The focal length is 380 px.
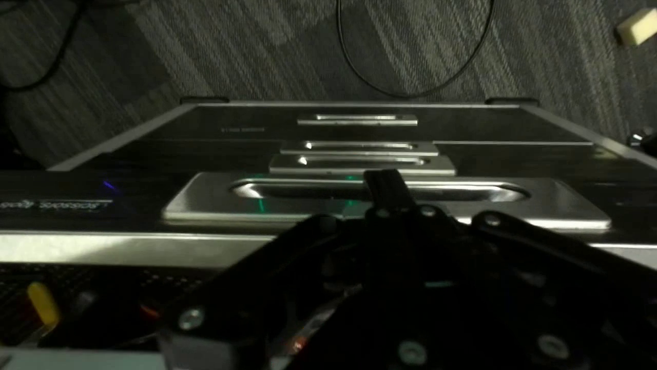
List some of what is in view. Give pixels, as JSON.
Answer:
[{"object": "yellow handle", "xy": [43, 305]}]

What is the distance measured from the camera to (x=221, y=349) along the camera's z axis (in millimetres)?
76

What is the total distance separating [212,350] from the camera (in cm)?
7.6

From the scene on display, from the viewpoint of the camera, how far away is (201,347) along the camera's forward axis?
7.6 centimetres
